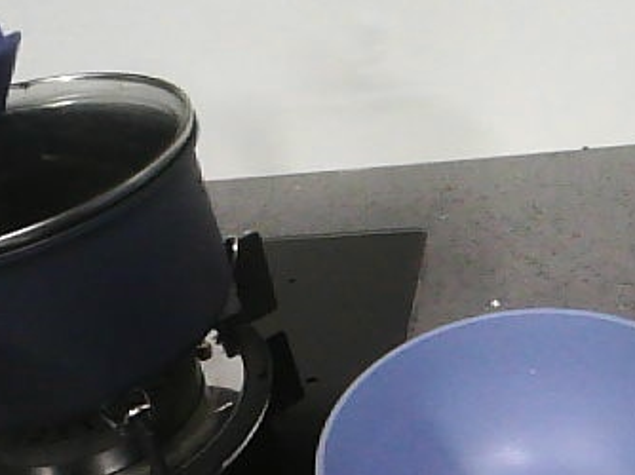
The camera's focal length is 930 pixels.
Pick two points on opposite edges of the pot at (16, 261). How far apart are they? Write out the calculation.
True size: about 16.1 cm
Edge pixels: (13, 35), (13, 430)
Size in the image = 430 - 35 = 395 px
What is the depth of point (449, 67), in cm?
63.4
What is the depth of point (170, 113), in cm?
40.6
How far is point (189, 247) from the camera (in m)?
0.397
